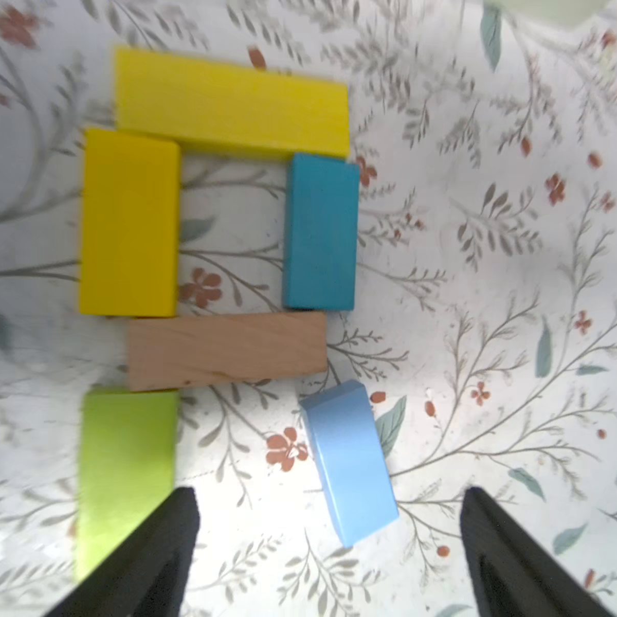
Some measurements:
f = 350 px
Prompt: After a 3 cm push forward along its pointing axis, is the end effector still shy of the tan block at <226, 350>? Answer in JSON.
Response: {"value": true}

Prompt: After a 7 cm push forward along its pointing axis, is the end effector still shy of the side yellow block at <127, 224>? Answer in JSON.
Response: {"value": false}

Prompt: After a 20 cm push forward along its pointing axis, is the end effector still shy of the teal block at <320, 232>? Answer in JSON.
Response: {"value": false}

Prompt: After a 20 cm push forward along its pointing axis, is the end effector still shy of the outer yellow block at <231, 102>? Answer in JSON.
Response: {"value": false}

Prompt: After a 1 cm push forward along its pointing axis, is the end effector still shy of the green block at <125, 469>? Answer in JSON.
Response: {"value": true}

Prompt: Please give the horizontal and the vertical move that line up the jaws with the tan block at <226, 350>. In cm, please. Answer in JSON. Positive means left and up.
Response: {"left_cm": 3.9, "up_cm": 1.4}

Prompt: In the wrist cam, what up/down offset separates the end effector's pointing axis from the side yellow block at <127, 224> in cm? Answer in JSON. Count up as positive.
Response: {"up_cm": 5.8}

